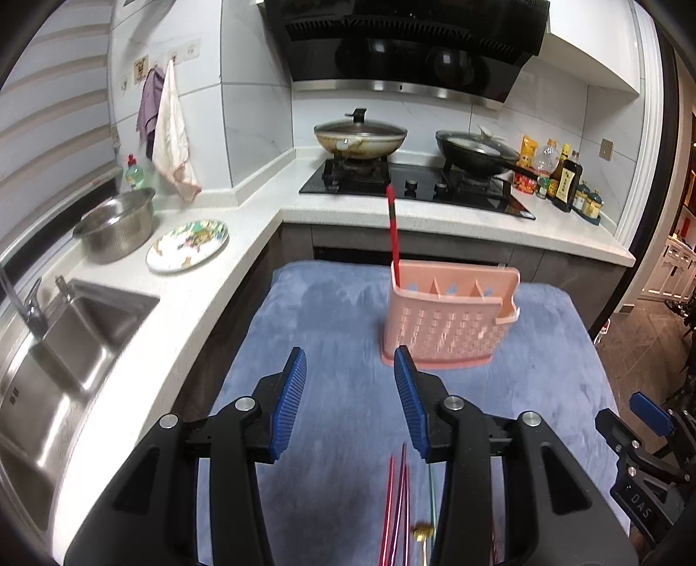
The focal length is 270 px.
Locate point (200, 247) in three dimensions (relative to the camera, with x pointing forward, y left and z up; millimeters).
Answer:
(507, 317, 74)

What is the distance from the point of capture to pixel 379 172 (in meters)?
0.882

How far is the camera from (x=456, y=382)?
0.357m

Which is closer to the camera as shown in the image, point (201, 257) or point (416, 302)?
point (416, 302)

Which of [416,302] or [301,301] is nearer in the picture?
[416,302]

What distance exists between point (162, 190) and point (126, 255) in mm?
284

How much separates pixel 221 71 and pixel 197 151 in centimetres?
23.6

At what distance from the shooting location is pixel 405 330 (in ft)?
1.091

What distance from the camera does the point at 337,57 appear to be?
74.0 cm

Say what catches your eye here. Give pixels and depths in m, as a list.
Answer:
- pink perforated utensil holder (448,322): 0.317 m
- counter (209,279): 0.440 m
- blue mat (331,331): 0.435 m
- patterned plate (187,246): 0.513 m

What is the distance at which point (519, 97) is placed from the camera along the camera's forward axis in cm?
80.1

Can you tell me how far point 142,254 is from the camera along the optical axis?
0.506 m

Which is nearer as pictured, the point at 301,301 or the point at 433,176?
the point at 301,301

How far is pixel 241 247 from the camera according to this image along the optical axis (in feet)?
1.712

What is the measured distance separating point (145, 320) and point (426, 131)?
3.893ft

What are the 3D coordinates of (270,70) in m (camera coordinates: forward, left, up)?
(0.699, 0.278, 0.751)

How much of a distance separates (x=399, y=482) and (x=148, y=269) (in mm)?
600

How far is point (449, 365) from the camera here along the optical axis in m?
0.377
